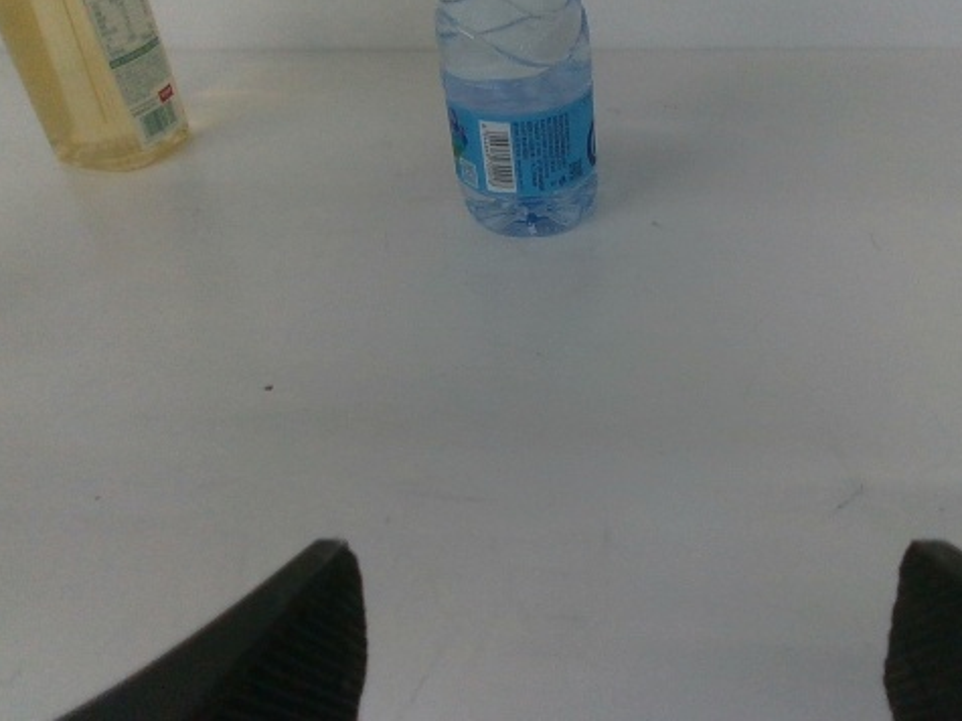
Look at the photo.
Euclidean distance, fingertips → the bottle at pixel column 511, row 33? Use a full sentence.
The gap between the jaw tips and the bottle at pixel column 511, row 33 is about 297 mm.
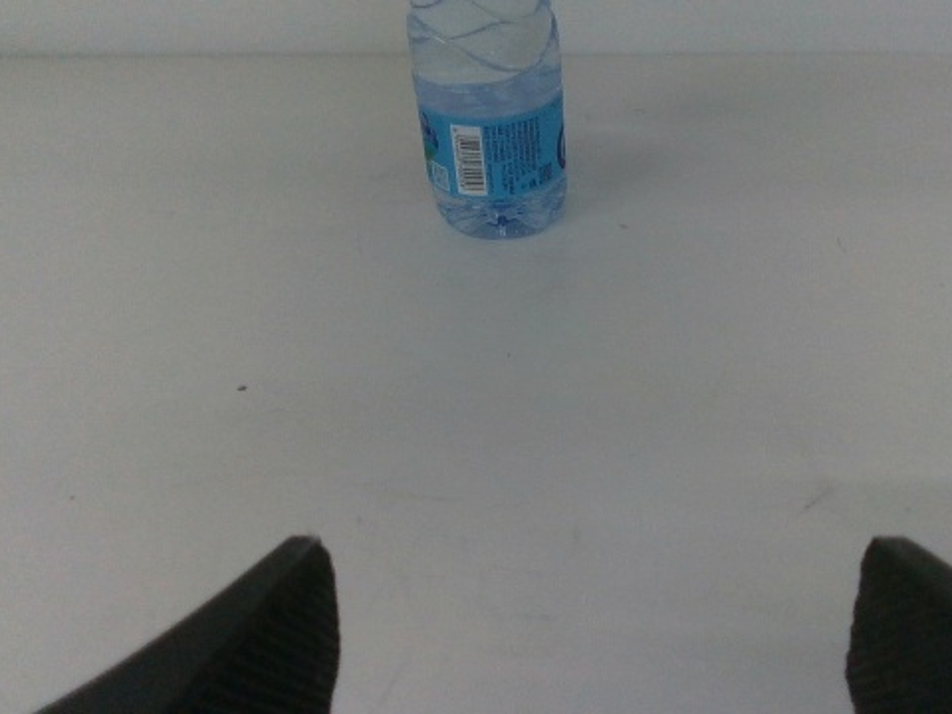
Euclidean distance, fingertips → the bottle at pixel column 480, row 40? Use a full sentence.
The gap between the jaw tips and the bottle at pixel column 480, row 40 is about 297 mm.
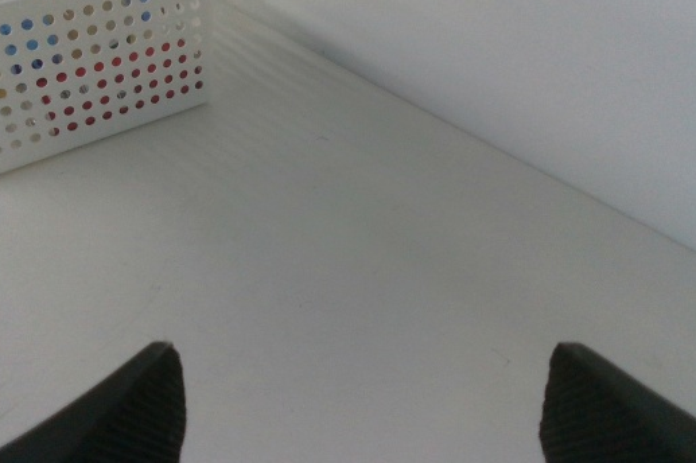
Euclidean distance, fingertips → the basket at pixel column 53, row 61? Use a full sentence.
The gap between the jaw tips and the basket at pixel column 53, row 61 is about 441 mm.
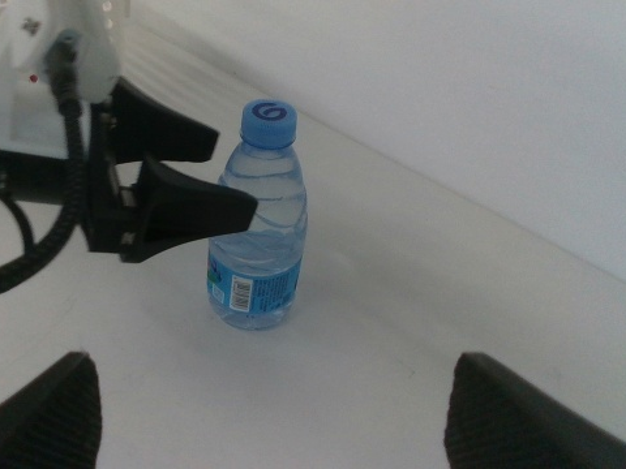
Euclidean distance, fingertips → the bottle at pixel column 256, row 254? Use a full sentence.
The gap between the jaw tips and the bottle at pixel column 256, row 254 is about 248 mm.
